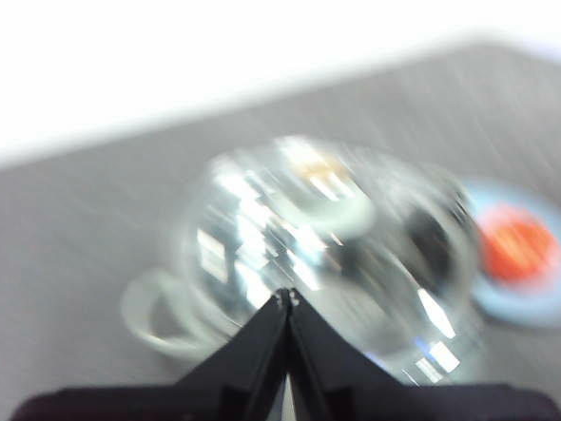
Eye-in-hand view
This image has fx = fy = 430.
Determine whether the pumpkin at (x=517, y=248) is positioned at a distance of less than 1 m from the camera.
Yes

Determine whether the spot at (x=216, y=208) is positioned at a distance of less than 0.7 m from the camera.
Yes

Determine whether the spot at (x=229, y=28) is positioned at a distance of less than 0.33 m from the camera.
No

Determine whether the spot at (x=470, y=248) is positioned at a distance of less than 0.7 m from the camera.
Yes

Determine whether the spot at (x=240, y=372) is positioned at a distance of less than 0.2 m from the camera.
Yes

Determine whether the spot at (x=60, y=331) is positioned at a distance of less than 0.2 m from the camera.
No

